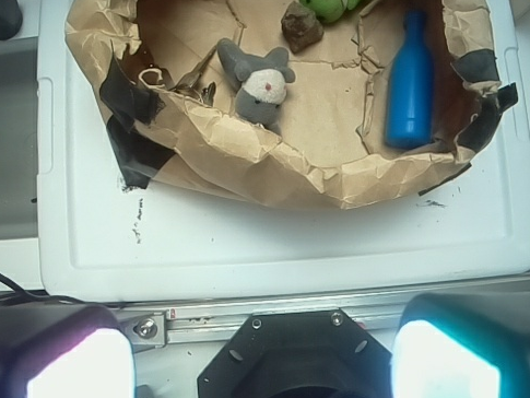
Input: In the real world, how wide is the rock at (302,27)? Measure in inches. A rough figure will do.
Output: roughly 1 inch
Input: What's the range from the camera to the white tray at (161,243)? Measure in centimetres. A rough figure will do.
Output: roughly 29 centimetres
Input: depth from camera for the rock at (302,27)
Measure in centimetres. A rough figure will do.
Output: roughly 28 centimetres
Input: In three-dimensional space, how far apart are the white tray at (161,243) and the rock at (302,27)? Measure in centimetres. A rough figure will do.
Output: roughly 20 centimetres
